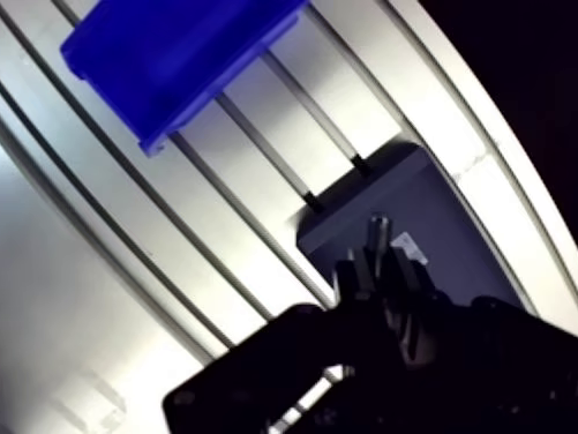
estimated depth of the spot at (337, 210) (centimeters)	34
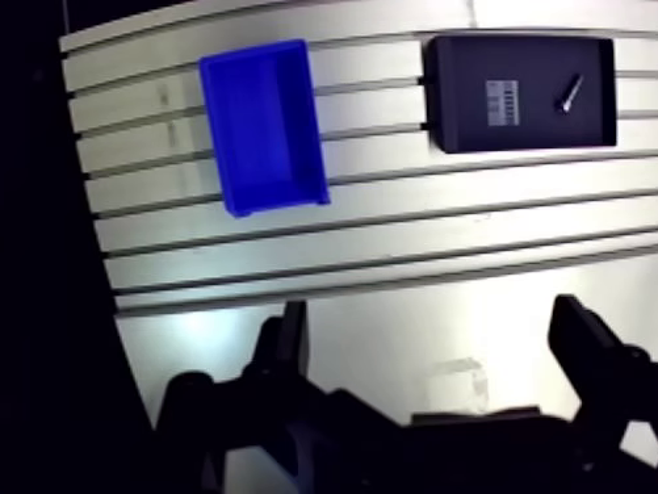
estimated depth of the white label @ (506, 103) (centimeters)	51
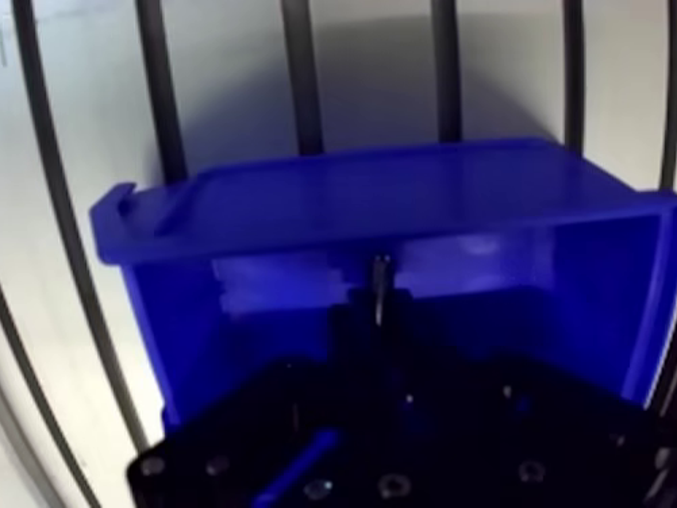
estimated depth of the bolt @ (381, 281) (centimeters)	18
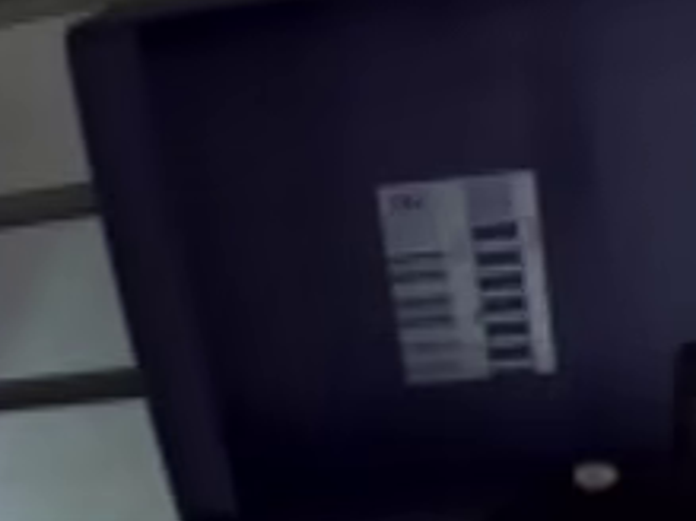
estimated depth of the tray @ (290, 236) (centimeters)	28
